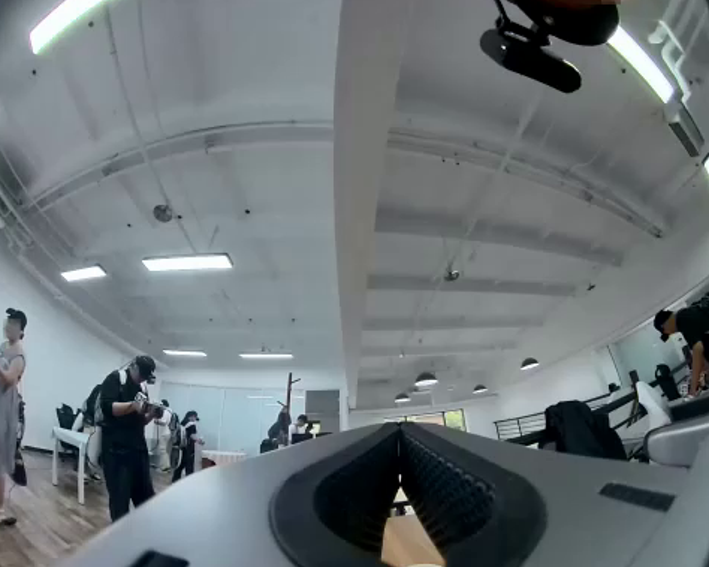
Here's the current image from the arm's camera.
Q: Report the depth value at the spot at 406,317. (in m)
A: Roughly 5.296 metres.
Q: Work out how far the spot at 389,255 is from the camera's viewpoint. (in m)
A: Maybe 3.742 metres.
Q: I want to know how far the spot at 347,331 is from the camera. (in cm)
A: 227.4 centimetres from the camera.
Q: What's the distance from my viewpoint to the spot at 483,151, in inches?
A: It's roughly 77.7 inches from the lens.
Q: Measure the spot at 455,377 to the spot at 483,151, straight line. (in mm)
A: Roughly 7708 millimetres.
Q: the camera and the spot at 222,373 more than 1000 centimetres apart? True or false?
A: False.
